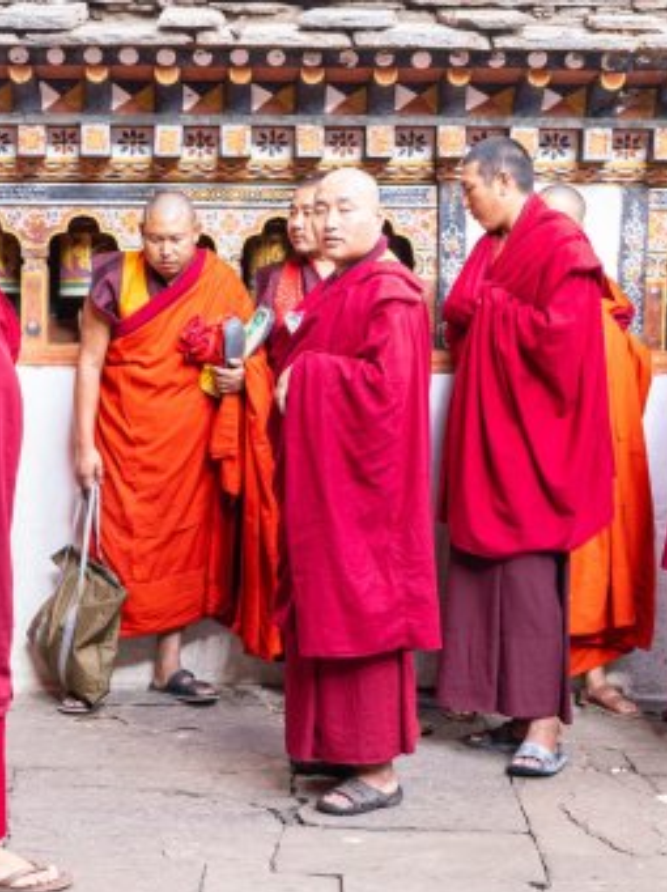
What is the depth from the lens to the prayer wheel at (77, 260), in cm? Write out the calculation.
Edges: (77, 230), (76, 298)
Physical size across the line of sight ~ 24.7 cm
Size in the image = sqrt((77 - 76)**2 + (298 - 230)**2) = 68 px
Focal length ~ 1650 px
Distance from the camera = focal length * physical size / size in the image = 1650 * 24.7 / 68 = 599.3 cm
